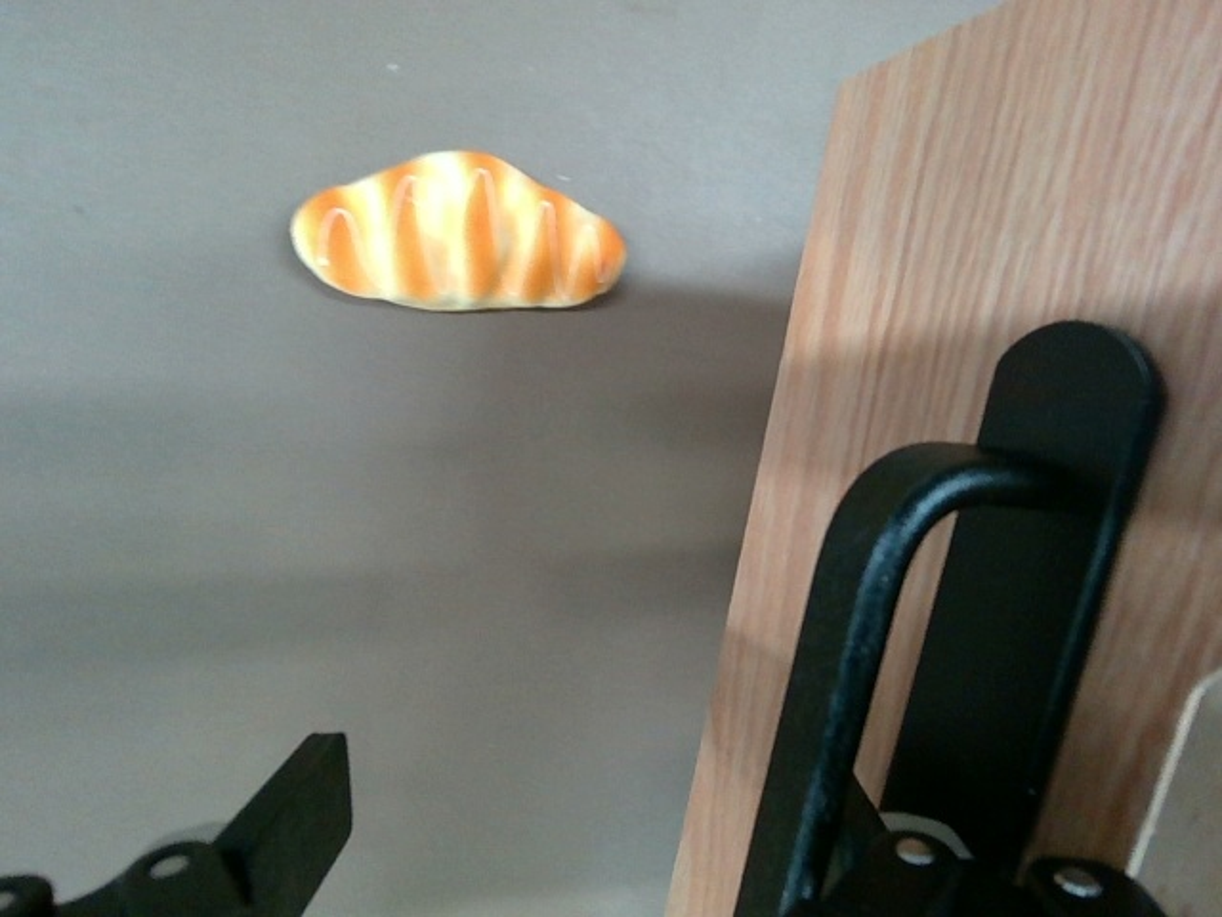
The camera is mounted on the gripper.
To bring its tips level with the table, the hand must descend 20 centimeters.
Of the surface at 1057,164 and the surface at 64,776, the surface at 64,776 is lower.
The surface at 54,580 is 0 centimeters above the table.
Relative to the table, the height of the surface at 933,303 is 21 centimeters.
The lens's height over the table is 35 centimeters.
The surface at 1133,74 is 24 centimeters above the table.
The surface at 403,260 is 4 centimeters above the table.
